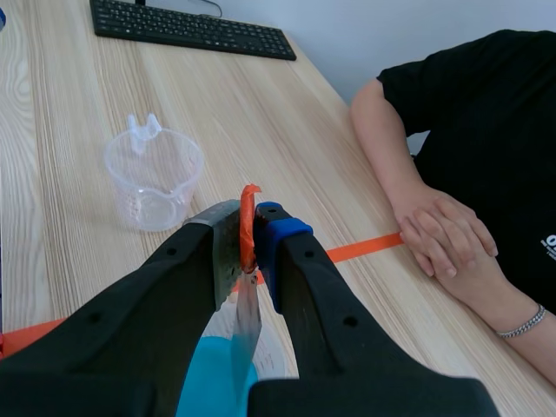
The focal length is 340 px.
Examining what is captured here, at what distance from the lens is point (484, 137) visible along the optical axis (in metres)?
0.517

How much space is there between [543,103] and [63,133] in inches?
25.46

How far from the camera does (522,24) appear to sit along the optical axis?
0.702 m

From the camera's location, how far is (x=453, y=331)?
43.4 centimetres

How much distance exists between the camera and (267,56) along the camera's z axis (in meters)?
0.754

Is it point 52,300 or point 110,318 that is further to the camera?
point 52,300

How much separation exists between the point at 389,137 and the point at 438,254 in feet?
0.757

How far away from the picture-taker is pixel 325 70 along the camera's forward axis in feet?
2.981

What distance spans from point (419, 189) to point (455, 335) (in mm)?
211

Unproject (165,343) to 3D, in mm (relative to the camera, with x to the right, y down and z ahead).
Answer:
(-28, 33, 80)

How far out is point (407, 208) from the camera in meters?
0.509

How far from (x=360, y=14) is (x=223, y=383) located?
82.5 centimetres

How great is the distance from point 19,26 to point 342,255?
2.042ft

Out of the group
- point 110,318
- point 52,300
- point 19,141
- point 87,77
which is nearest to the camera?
point 110,318

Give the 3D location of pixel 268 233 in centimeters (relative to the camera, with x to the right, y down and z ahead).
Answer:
(-0.5, 0.9, 10.8)

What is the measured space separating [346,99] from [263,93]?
36.1cm

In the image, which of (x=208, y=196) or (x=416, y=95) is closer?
(x=208, y=196)

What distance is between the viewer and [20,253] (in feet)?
1.057

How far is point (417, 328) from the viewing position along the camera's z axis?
1.374 feet

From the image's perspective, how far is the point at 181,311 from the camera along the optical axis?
8.7 centimetres

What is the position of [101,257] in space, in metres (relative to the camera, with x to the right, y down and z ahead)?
(-0.186, 0.053, 0.346)

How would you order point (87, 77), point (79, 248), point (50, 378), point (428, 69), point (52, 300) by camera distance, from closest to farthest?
1. point (50, 378)
2. point (52, 300)
3. point (79, 248)
4. point (87, 77)
5. point (428, 69)
